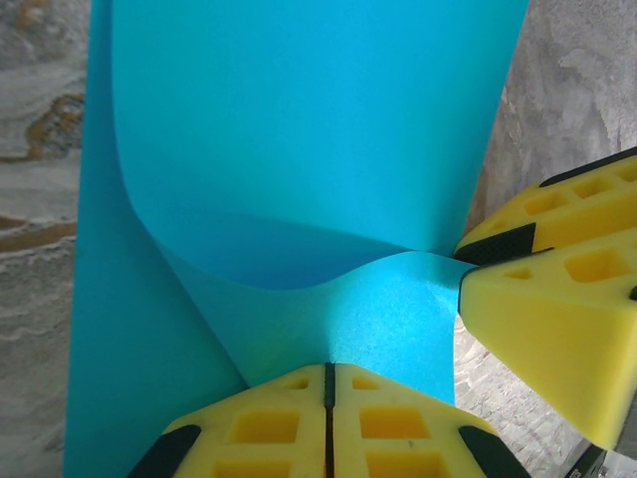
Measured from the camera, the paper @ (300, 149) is 7.2 centimeters away.
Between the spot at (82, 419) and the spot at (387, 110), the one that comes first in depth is the spot at (82, 419).
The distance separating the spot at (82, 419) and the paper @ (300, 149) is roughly 5.7 centimeters.
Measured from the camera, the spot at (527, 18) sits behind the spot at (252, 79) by 4.5 centimeters.
